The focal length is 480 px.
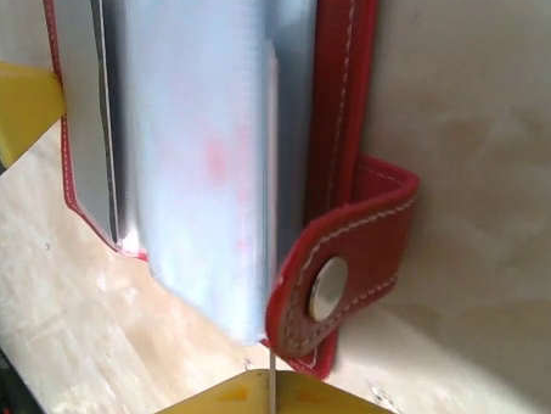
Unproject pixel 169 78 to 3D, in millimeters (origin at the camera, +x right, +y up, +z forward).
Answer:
(-26, 32, 119)

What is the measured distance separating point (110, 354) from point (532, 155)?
22.7 cm

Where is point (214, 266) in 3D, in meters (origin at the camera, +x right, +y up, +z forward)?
(-0.016, -0.015, 0.124)

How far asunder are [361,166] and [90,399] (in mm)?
261

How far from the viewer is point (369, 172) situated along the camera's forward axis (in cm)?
10.0

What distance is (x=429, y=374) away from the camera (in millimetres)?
103

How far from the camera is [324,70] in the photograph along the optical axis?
101 mm

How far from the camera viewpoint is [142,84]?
13.0 centimetres

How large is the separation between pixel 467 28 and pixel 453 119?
16 mm

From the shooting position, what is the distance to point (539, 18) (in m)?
0.074

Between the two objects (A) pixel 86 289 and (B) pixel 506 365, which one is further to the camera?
(A) pixel 86 289

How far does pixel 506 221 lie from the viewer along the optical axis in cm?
8.4

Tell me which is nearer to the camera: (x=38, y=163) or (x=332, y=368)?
(x=332, y=368)

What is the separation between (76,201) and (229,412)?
172 millimetres

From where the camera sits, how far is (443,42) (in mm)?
85

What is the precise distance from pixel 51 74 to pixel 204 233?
0.112 m

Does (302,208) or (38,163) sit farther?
(38,163)

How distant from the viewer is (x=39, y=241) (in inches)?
11.28

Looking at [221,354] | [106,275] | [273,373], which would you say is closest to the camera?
[273,373]

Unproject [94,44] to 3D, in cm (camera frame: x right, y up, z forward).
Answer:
(-5.8, 5.2, 15.2)

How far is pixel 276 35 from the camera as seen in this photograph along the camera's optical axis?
97 millimetres

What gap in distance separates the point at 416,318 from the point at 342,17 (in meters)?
0.064

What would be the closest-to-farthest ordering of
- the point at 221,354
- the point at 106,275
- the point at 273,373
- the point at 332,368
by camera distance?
the point at 273,373
the point at 332,368
the point at 221,354
the point at 106,275
